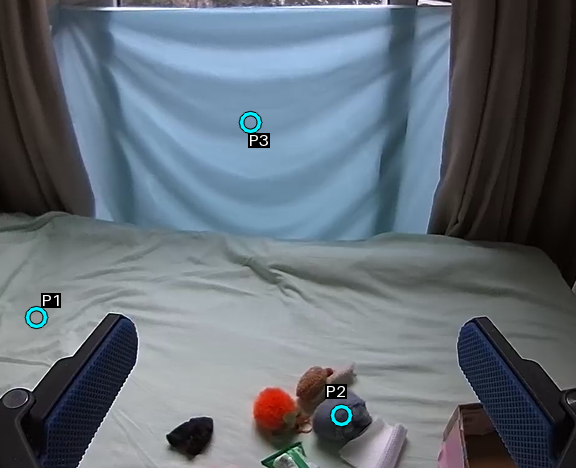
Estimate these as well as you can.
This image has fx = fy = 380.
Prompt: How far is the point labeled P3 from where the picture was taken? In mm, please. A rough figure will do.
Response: 1102

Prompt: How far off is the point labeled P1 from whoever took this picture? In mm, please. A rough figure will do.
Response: 772

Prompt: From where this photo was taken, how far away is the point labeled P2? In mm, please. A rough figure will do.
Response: 537

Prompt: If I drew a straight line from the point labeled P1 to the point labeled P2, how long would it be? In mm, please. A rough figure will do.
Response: 735

